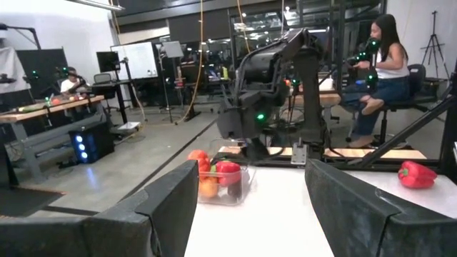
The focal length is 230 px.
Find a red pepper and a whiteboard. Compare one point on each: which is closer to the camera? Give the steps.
Red pepper: at (416, 175), depth ≈ 60.9 cm
Whiteboard: at (138, 52), depth ≈ 444.7 cm
Compare the depths: 60.9 < 444.7
Closer to the camera: red pepper
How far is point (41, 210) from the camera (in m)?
2.226
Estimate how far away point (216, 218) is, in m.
0.601
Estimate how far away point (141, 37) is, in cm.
501.2
